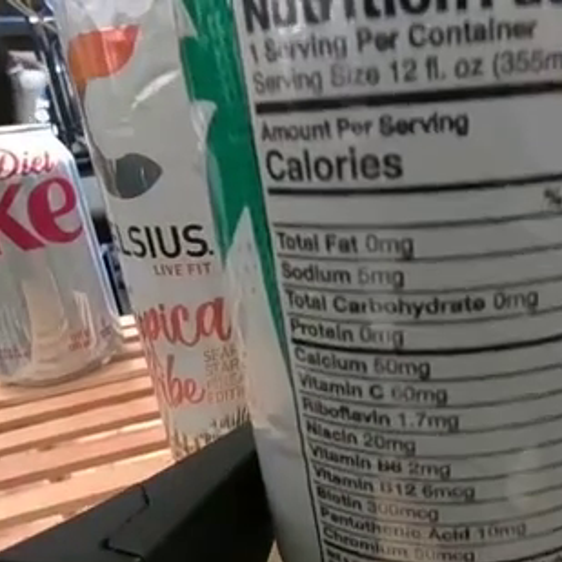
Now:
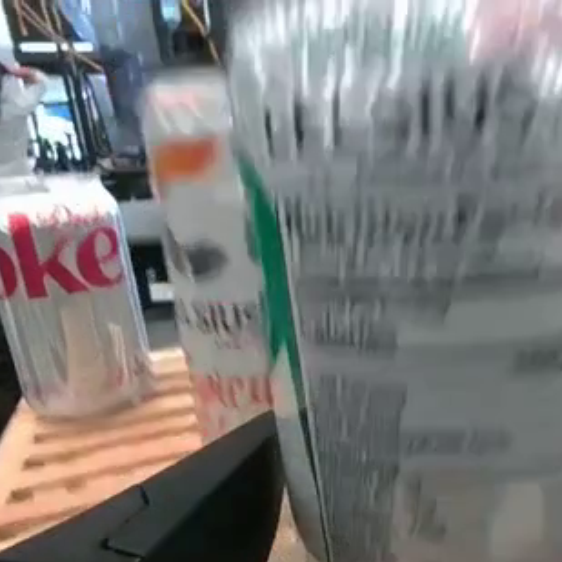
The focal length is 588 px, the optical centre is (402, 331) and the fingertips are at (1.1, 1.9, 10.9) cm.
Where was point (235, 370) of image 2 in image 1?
[179, 299]
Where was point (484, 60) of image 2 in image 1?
out of view
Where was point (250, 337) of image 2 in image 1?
[193, 260]
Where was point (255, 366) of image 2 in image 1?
[202, 294]
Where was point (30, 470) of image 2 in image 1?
out of view
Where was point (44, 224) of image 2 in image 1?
out of view
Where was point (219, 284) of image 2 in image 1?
[151, 198]
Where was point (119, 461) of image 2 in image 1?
[84, 424]
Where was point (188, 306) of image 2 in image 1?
[121, 231]
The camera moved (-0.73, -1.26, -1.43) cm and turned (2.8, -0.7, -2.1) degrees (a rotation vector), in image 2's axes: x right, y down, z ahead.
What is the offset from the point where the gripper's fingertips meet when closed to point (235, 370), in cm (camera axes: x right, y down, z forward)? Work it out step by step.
Match in image 1: (179, 299)
Lens distortion: small
With the camera's turn undone = (179, 299) rotated by (-2.8, 0.7, 2.1) degrees = (188, 320)
Disparity in y = 320 - 370 = -50 px
Pixels from centre = 320 - 331 = -11 px
Depth = (focal length * move down - pixels from centre * move ahead) / disparity = (588 * (-1.26) - (-11) * (-1.43)) / (-50) = (-740.88 - 15.73) / (-50) = -756.61 / (-50) = 15.1 cm
Right of the camera = (x - centre x) * depth / focal length = (235 - 402) * 15.1 / 588 = -4.3 cm
Down from the camera = (y - centre y) * depth / focal length = (370 - 331) * 15.1 / 588 = 1.0 cm
From the fingertips = (right, down, depth) - fingertips = (-4.3, 1.0, 15.1) - (1.1, 1.9, 10.9) = (-5.4, -0.9, 4.2) cm
If I closed now, would that point be between the fingertips? no
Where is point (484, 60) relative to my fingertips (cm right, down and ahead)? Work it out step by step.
Match in image 1: out of view, so can't triangulate
Depth by eye ≈ 5.5 cm
Right of the camera = (x - centre x) * depth / focal length = (484 - 402) * 5.5 / 588 = 0.8 cm
Down from the camera = (y - centre y) * depth / focal length = (60 - 331) * 5.5 / 588 = -2.5 cm
From the fingertips = (right, down, depth) - fingertips = (0.8, -2.5, 5.5) - (1.1, 1.9, 10.9) = (-0.3, -4.4, -5.4) cm
If I closed now, would that point be between the fingertips? no
